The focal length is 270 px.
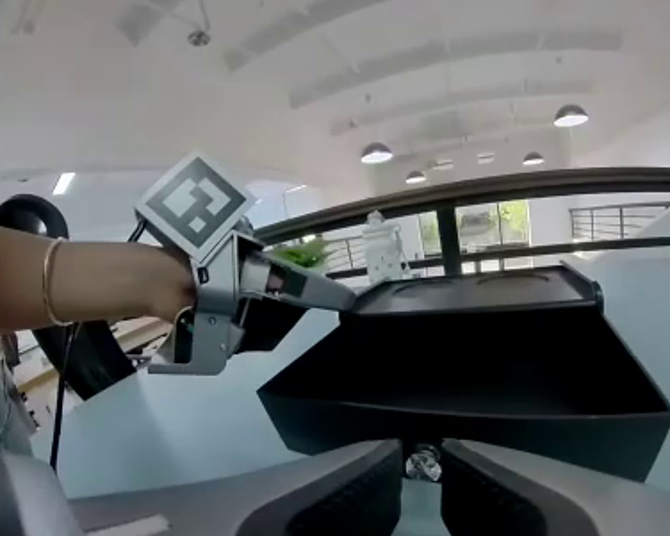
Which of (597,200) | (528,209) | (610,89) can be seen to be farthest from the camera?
(528,209)

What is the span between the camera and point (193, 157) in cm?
19.9

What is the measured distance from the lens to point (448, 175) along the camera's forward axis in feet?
20.08

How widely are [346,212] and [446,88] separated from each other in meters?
4.93

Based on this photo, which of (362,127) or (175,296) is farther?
(362,127)

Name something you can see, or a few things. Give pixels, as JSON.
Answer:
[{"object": "small metal knob", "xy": [421, 463]}]

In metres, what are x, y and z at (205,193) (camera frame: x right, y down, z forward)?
(-0.094, -0.054, 0.196)

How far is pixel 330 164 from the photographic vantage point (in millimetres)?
5914

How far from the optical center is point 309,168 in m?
5.46

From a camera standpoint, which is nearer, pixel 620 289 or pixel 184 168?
pixel 184 168

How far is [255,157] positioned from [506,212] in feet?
18.79

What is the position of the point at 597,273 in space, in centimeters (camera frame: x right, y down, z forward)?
(60.4, -0.6, 43.6)

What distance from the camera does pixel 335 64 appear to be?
3830 millimetres

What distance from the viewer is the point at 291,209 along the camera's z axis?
6.38 m

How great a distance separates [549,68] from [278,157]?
4983mm

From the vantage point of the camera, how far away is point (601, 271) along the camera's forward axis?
44.1 cm

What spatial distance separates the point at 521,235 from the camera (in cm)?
576.8

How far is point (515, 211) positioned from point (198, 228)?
23.934 feet
